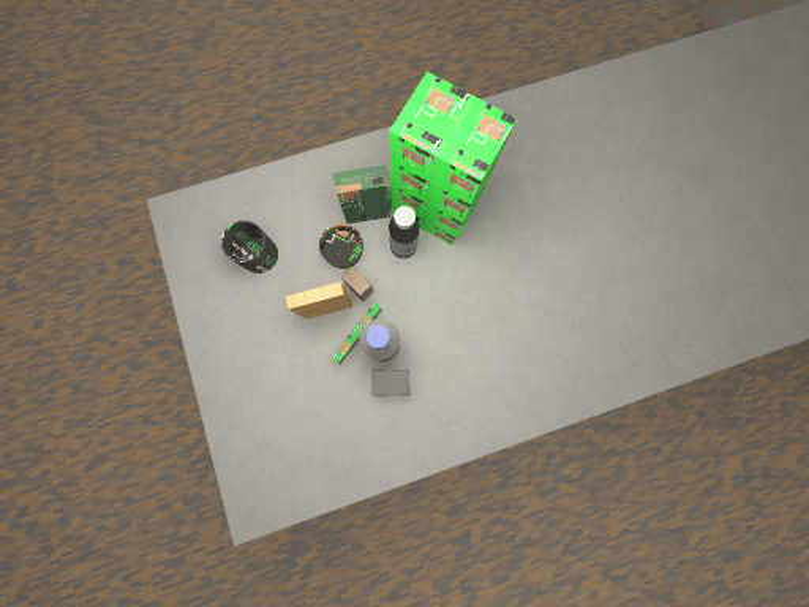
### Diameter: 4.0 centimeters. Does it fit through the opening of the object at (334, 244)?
Yes.

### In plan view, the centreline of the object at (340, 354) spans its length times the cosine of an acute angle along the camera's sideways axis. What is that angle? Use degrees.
53

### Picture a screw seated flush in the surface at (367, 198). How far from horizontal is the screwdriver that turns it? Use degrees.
0

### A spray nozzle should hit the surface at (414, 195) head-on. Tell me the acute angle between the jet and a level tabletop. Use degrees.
0

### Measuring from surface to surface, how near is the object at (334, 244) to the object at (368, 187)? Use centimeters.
0.9

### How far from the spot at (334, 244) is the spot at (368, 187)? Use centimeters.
14.9

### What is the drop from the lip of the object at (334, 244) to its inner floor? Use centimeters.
1.9

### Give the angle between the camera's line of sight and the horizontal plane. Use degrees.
81

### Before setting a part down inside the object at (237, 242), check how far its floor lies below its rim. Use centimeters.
7.5

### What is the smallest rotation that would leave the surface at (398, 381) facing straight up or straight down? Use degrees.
0

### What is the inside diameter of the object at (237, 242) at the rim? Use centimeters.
6.3

